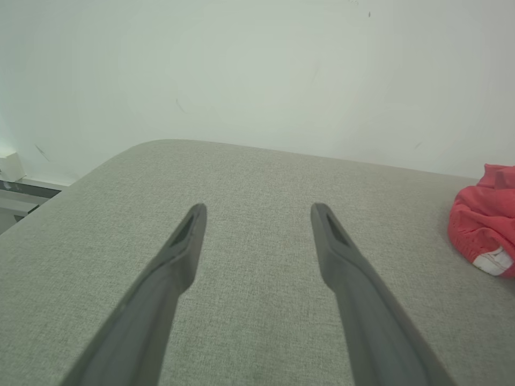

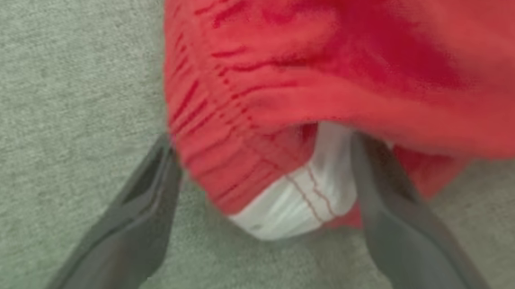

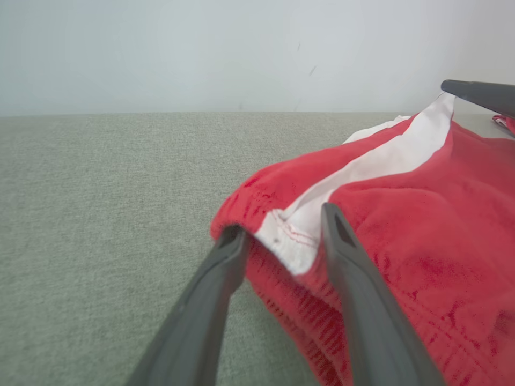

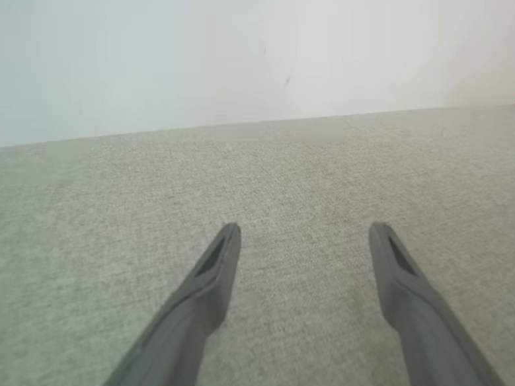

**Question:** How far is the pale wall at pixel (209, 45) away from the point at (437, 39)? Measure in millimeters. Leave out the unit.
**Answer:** 377

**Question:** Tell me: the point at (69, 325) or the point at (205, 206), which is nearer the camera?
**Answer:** point at (69, 325)

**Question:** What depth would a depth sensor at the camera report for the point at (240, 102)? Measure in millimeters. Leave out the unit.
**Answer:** 471

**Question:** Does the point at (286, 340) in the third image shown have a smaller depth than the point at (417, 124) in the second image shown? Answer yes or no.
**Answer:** No

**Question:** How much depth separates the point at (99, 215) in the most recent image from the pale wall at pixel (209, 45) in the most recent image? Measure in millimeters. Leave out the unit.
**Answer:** 282

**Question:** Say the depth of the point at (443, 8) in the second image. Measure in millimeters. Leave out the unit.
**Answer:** 90

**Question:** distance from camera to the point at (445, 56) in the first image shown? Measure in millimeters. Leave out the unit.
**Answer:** 535

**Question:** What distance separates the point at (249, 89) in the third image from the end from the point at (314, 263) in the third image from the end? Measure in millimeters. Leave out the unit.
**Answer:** 50

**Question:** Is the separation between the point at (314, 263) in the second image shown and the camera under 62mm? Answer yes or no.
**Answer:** No

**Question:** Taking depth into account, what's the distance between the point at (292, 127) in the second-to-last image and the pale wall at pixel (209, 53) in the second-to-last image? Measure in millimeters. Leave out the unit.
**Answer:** 220

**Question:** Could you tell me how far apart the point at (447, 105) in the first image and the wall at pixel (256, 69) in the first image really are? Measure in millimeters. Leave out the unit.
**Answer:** 438

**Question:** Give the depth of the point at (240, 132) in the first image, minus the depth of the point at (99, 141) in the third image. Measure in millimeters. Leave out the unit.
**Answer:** 451

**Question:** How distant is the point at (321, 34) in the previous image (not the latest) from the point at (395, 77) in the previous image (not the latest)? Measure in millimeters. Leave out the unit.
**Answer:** 193

